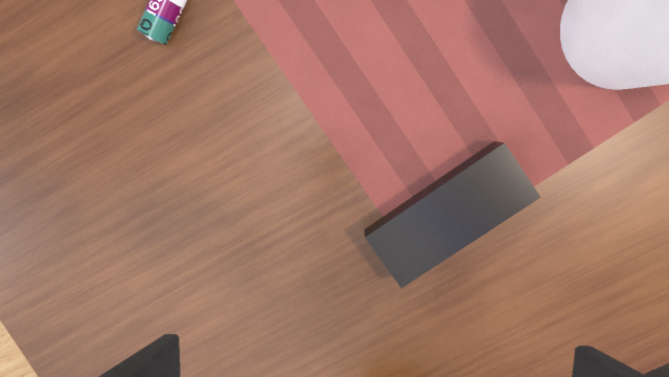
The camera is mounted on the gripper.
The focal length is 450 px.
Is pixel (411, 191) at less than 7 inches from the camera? no
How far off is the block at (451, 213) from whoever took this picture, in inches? 12.1 inches
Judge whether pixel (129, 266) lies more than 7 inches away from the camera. yes
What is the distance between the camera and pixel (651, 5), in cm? 21.5 centimeters
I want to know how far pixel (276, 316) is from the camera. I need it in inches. 13.8 inches
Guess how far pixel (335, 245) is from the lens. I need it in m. 0.340 meters
